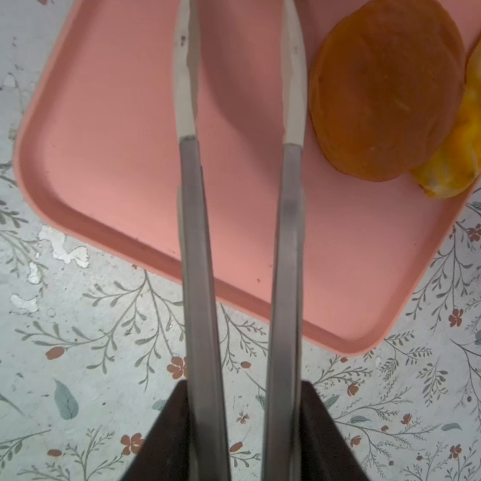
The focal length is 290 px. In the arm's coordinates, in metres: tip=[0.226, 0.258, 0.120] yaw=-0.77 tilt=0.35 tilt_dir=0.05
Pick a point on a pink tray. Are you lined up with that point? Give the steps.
Pink tray: pixel (96, 155)
Where the gripper would land: (243, 398)
Offset right in the picture ~ -0.058 m
Offset up in the picture ~ 0.074 m
Picture right, in the arm's axes = (cos(yaw), sin(yaw)) = (cos(-0.77), sin(-0.77)) = (0.718, -0.696)
Picture up, in the arm's axes = (-sin(yaw), cos(yaw)) = (0.696, 0.718)
Move = offset right * picture right + offset up * picture up = -0.058 * (0.718, -0.696) + 0.074 * (0.696, 0.718) = (0.010, 0.093) m
New position = tip + move = (0.226, 0.258) + (0.010, 0.093) = (0.236, 0.351) m
Distance to move = sqrt(0.010**2 + 0.093**2) = 0.094 m
Lined up (within 0.02 m)? 0.094 >= 0.02, so no
